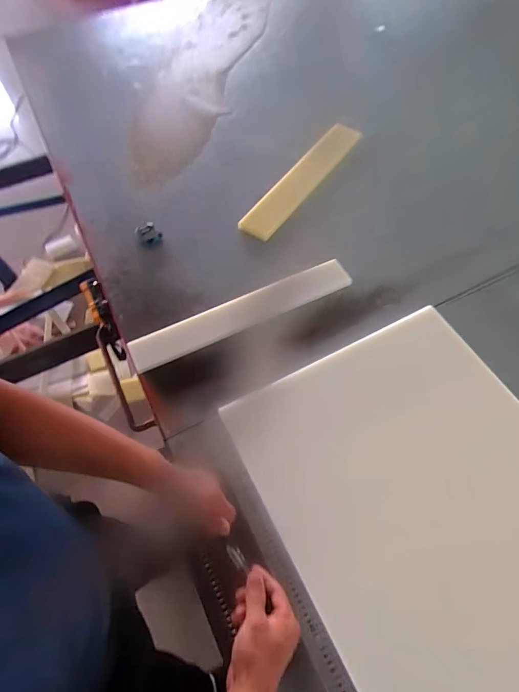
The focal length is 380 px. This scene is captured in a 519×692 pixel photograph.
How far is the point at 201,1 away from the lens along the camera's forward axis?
5.030ft

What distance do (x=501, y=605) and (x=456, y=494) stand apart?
0.651 feet

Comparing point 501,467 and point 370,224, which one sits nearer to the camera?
point 501,467

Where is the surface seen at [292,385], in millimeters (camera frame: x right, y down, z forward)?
(76, 93, 900)

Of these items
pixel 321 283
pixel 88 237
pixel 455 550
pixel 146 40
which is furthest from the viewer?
pixel 146 40

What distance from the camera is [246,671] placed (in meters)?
0.430

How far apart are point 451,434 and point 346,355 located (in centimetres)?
28.1

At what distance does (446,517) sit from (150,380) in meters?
0.699

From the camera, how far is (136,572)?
0.696 m

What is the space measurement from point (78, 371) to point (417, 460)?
51.11 inches

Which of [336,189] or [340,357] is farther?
[336,189]

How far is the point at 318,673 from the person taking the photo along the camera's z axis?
23.33 inches

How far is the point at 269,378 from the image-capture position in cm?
84.3

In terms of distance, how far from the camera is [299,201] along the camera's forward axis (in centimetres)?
110.3

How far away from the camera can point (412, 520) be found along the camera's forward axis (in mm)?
832

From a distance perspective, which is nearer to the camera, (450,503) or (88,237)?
(450,503)

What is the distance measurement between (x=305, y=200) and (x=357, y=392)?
57.4 cm

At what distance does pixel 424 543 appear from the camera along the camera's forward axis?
2.654ft

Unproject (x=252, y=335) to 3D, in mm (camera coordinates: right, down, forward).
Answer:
(-16, -25, 908)

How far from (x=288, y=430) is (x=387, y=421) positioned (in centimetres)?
22.9

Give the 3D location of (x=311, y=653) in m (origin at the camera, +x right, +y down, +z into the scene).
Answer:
(0.082, 0.483, 0.604)

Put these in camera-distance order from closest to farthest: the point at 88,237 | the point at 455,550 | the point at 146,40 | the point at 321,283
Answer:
the point at 455,550
the point at 321,283
the point at 88,237
the point at 146,40

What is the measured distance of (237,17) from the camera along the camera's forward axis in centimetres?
179.4
